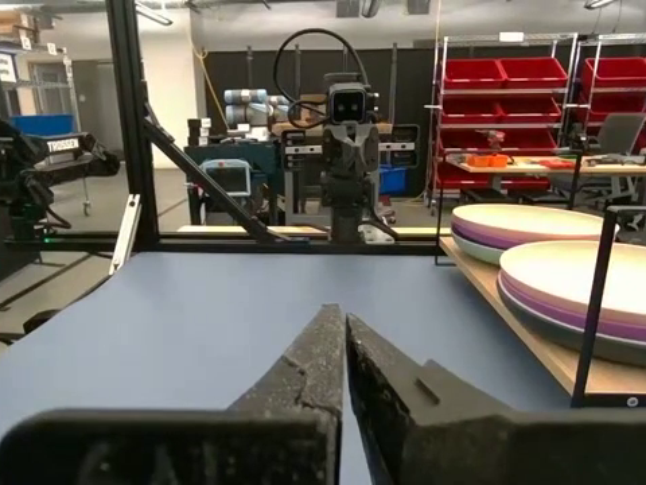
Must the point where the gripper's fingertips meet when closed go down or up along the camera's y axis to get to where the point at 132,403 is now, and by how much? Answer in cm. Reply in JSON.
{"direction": "down", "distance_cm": 11.8}

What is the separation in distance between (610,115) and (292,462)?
455.8cm

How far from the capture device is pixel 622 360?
344 mm

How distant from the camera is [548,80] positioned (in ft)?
13.489

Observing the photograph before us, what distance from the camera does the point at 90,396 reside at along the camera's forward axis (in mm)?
366

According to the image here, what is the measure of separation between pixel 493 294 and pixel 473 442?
0.481 m

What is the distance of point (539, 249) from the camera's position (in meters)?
0.473

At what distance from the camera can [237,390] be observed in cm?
38.4

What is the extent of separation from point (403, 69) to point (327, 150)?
425.5 cm

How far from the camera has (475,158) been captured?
3.105 meters

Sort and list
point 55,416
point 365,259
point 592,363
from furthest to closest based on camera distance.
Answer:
point 365,259 > point 592,363 > point 55,416

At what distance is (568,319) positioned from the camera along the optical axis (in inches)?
13.72

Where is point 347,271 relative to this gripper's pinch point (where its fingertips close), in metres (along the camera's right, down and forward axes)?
(0.033, 0.025, 0.564)

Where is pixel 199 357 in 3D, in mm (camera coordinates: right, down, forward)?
(-125, 116, 433)

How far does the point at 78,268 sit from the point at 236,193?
1.328 meters

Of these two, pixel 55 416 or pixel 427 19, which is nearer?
pixel 55 416

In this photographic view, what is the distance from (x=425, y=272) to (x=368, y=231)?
0.157 m

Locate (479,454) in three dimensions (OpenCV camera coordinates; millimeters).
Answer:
(15, 20, 42)

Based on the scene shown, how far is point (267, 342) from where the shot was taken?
0.467 meters

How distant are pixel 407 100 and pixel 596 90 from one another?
1.656 metres

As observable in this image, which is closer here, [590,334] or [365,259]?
[590,334]

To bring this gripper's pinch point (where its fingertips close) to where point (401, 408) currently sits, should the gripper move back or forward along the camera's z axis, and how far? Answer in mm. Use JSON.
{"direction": "back", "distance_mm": 47}

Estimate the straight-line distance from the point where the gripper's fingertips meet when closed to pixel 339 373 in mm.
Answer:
39

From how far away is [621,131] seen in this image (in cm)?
365.0

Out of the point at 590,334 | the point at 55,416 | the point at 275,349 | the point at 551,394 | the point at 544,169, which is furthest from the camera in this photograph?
the point at 544,169

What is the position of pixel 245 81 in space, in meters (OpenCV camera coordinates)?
(-0.828, -1.706, 4.592)

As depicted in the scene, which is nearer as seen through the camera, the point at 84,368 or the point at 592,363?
the point at 592,363
